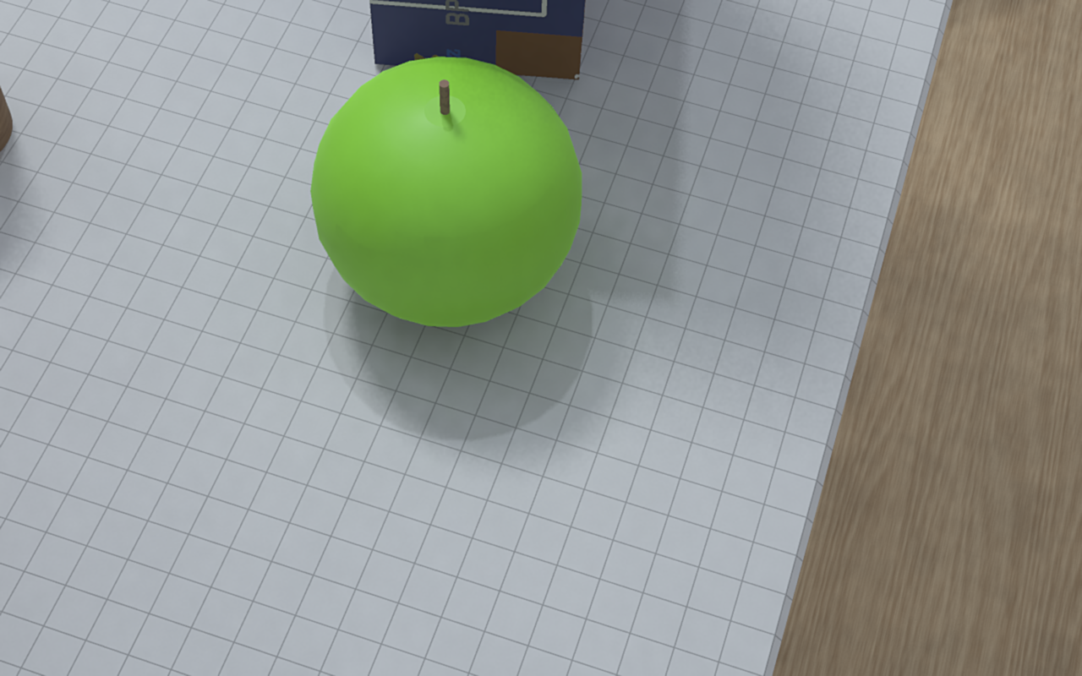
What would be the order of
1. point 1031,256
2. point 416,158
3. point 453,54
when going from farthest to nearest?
point 1031,256, point 453,54, point 416,158

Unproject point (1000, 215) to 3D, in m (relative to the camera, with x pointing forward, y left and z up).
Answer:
(1.379, -0.397, 0.106)

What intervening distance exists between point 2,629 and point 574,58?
0.747 ft

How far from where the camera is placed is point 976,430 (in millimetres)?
1263

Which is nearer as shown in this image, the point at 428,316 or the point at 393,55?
the point at 428,316

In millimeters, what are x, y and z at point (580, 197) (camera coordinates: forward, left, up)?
(413, -10, 36)

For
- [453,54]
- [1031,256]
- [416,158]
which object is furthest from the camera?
[1031,256]

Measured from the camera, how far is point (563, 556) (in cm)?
40.1

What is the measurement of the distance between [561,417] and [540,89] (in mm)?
114

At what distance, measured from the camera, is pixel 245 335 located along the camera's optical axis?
1.422 feet

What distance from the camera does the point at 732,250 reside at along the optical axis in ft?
1.49

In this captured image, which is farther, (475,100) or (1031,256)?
(1031,256)

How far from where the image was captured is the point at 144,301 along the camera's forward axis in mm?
439

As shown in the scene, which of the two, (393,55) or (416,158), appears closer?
(416,158)

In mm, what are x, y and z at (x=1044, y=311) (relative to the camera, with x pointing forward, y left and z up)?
(1326, -419, 22)

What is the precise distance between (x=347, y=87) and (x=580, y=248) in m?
0.09

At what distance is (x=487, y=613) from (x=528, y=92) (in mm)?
132

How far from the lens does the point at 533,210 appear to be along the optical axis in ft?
1.29

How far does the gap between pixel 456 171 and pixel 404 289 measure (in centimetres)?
3.4

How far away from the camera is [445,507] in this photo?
1.338ft

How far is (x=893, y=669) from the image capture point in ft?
3.79

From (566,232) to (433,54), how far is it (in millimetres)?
101

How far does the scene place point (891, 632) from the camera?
1.17 metres
